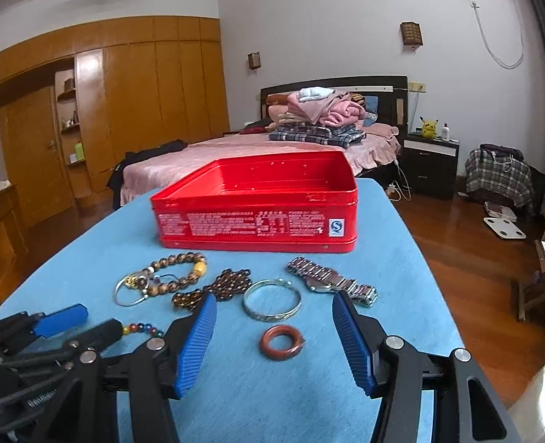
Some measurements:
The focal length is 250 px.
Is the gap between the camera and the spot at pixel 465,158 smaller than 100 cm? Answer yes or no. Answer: no
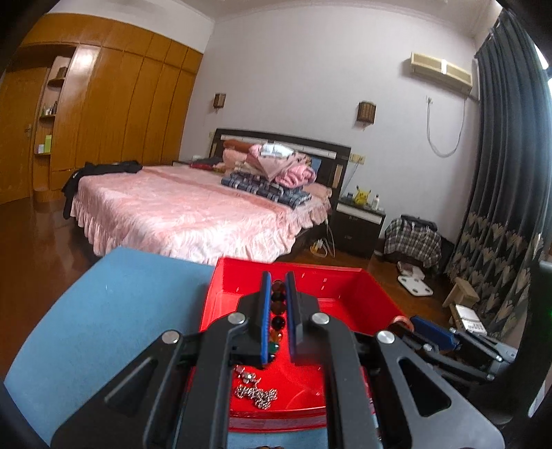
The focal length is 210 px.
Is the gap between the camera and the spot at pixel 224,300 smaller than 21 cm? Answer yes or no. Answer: no
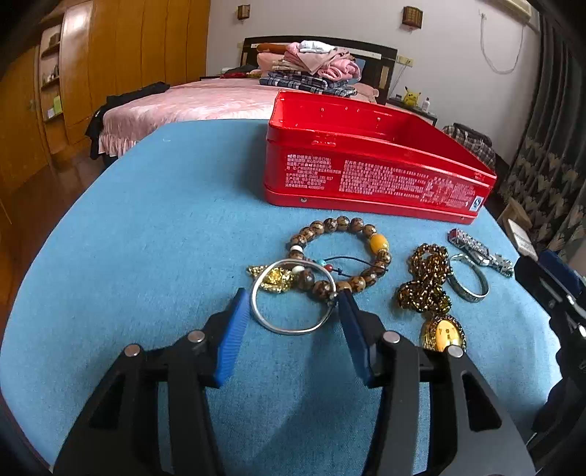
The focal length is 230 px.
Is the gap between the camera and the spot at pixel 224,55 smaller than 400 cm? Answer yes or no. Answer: yes
